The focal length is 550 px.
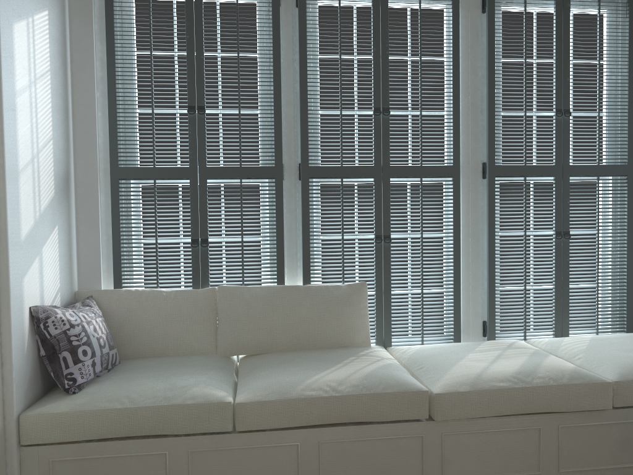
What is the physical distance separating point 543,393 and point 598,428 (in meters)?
0.32

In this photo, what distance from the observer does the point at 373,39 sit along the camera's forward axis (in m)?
2.87

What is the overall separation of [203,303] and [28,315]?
2.69ft

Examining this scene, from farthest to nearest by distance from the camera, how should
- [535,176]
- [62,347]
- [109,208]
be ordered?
[535,176] > [109,208] > [62,347]

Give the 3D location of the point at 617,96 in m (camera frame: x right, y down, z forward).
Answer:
(1.72, -0.81, 3.13)

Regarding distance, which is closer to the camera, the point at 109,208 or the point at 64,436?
the point at 64,436

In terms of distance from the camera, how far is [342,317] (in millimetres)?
2763

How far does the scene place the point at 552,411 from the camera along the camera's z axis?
225cm

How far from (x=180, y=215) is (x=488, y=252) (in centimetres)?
165

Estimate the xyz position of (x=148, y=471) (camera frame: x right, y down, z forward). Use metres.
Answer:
(-0.64, 0.89, 2.08)

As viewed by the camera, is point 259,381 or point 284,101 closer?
point 259,381

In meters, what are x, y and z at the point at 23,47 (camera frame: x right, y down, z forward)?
(-1.14, -0.74, 2.13)

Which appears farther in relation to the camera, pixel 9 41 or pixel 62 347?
pixel 62 347

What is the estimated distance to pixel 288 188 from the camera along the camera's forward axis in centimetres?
290

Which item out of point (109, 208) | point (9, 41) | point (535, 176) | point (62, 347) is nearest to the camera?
point (9, 41)

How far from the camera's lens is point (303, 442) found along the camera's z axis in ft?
7.05

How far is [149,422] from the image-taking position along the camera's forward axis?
81.2 inches

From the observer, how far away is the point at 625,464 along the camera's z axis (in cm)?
232

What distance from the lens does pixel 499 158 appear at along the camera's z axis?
2.99m

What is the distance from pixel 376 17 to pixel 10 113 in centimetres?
181

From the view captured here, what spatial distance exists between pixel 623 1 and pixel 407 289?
204 centimetres

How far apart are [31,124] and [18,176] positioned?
0.86 ft

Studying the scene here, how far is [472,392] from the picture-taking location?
7.21 feet
